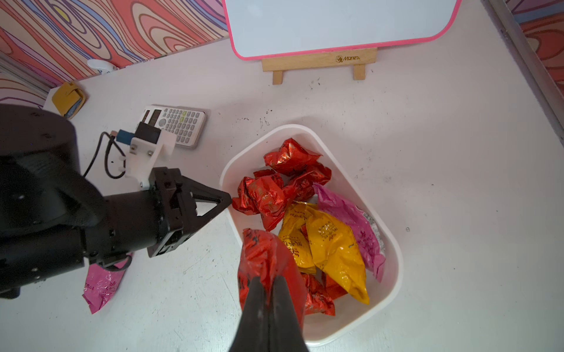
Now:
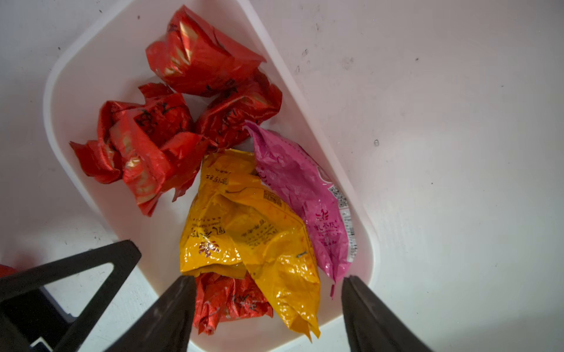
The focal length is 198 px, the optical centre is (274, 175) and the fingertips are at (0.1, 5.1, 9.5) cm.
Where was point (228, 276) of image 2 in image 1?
[305, 272]
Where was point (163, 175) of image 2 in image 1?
[282, 201]
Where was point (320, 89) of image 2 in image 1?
[369, 190]
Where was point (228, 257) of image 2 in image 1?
[304, 261]
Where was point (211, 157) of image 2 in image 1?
[291, 205]
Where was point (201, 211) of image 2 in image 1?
[289, 230]
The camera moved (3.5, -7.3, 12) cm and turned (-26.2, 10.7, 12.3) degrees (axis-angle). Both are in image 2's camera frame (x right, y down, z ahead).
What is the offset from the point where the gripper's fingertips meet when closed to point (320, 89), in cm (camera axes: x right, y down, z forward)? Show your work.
Same point in image 1: (369, 190)
Lens distortion: small
Corrected for the turn = (369, 190) rotated by (26.2, -10.7, -12.3) degrees = (324, 80)
Shift in y = 80 - 89 = -9 px, too small to triangulate
Depth by eye ≈ 18.4 cm
Right of the camera ≈ 4.3 cm
Down from the camera ≈ -7.5 cm
Offset = (right, down, depth) - fingertips = (4.3, -7.5, 18.4) - (0.1, 5.1, 9.5) = (4.2, -12.6, 8.9) cm
Between the fingers? no
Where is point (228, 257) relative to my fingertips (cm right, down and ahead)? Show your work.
Same point in image 1: (304, 261)
Lens distortion: small
Corrected for the turn = (304, 261) rotated by (26.2, -10.7, -12.3) degrees = (272, 162)
Shift in y = 162 - 257 = -95 px
Pixels from centre = 162 - 175 = -13 px
Depth = (focal length · move down - pixels from centre · move ahead) / shift = (198 · (-7.3) - (-13) · 12) / (-95) = (-1445.4 - (-156)) / (-95) = -1289.4 / (-95) = 13.6 cm
Right of the camera ≈ -3.1 cm
Down from the camera ≈ 5.3 cm
Offset = (right, down, depth) - fingertips = (-3.1, 5.3, 13.6) - (0.1, 5.1, 9.5) = (-3.2, 0.2, 4.1) cm
Between the fingers? no
